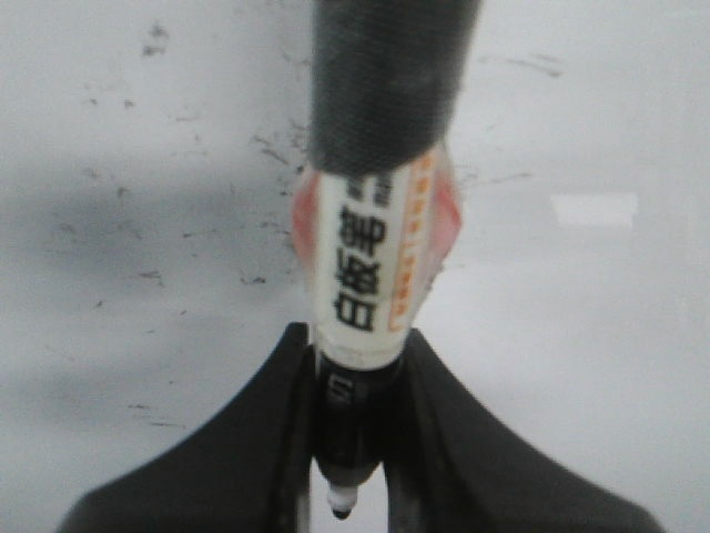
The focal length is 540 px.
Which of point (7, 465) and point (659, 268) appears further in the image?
point (7, 465)

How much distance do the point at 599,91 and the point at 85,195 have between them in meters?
0.12

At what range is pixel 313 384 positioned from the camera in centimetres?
10.6

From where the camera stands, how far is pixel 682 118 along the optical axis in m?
0.12

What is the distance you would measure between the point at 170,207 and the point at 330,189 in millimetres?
69

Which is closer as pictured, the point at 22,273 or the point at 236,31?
the point at 236,31

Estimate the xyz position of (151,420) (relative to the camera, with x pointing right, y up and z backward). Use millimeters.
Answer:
(-75, -65, -200)

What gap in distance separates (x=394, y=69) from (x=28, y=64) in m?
0.08

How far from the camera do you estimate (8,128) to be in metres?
0.12

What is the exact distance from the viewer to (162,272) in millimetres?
151

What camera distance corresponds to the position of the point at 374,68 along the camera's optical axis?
0.228 feet

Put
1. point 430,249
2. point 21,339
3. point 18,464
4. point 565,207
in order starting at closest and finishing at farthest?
point 430,249 → point 565,207 → point 21,339 → point 18,464

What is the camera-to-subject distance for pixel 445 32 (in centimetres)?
7.0

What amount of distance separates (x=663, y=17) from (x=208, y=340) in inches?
5.67

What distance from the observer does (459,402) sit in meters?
0.09

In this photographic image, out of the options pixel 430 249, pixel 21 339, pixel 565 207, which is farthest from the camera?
pixel 21 339

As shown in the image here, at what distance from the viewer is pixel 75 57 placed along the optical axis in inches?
4.34

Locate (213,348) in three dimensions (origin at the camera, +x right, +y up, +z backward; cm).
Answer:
(-4.5, -3.4, -17.3)

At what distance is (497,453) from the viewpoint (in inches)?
2.92

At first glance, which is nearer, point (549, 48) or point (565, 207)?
point (549, 48)

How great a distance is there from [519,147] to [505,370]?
0.281ft

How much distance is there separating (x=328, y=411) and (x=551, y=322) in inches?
3.38

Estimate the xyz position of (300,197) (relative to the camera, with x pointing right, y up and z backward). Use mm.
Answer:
(-10, 8, -96)
